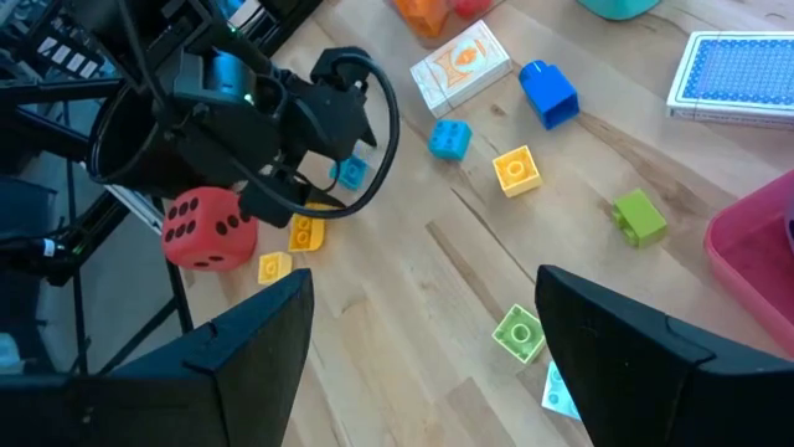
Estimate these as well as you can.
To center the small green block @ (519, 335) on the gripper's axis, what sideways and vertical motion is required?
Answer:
3.3 inches right / 5.3 inches down
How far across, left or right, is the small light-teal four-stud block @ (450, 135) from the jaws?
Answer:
1.7 inches right
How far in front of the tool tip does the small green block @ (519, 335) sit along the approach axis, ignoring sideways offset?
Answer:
approx. 6.3 inches
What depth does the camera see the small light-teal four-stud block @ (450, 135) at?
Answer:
approx. 15.4 inches
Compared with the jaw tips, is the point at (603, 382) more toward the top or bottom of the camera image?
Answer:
bottom
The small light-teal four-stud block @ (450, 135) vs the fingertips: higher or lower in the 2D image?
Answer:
higher
